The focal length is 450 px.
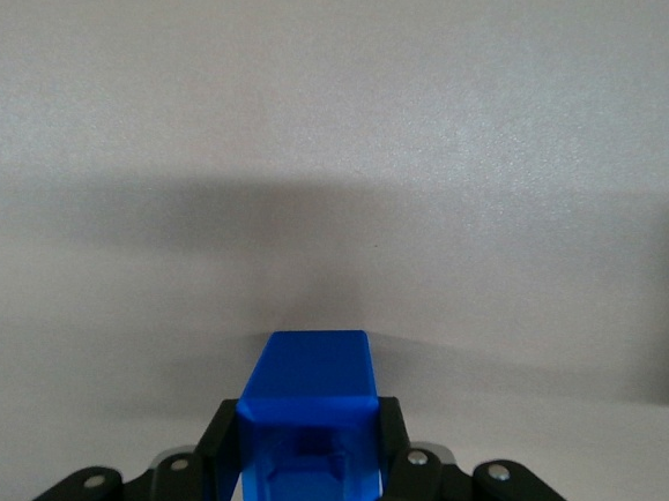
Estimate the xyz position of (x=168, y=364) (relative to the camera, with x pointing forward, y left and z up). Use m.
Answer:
(0.216, 0.081, -0.055)

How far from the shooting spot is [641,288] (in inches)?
7.75

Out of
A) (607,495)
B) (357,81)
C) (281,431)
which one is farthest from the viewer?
(607,495)

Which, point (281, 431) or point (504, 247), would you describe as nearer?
point (281, 431)

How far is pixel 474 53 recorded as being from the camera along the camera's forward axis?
0.612ft

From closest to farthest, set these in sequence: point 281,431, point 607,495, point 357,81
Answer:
point 281,431
point 357,81
point 607,495

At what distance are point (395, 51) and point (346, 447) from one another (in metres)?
0.156

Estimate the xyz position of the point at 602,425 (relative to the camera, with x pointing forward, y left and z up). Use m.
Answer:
(0.208, -0.128, -0.084)

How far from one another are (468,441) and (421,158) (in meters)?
0.137

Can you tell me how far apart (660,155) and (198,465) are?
21.3 centimetres

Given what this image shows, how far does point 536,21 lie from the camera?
18.3 centimetres

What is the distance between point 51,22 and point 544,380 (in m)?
0.273

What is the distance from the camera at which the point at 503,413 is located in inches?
8.26

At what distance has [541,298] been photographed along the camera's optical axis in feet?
0.657

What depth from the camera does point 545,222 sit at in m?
0.195

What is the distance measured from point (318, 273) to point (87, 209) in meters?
0.111

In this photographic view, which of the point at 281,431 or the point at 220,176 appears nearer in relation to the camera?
the point at 281,431

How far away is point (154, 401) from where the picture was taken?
0.219 m

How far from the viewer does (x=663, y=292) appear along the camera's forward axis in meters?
0.197

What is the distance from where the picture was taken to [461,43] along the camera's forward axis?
18.6 cm

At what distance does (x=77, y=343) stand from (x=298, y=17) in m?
0.183

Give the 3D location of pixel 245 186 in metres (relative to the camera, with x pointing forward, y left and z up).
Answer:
(0.200, 0.040, 0.029)
